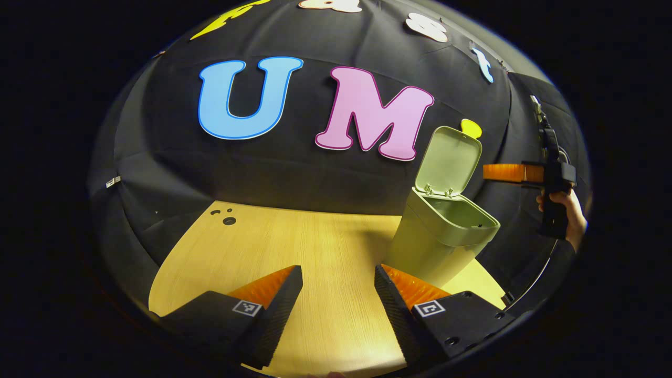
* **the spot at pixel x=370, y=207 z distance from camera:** 69.1 cm
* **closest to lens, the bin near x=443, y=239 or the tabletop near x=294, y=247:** The bin
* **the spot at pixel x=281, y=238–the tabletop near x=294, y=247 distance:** 6.1 cm
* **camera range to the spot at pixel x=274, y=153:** 51.6 cm
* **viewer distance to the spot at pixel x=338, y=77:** 38.5 cm
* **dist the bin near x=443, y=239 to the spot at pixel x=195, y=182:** 87.3 cm
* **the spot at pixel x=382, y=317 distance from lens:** 30.4 cm
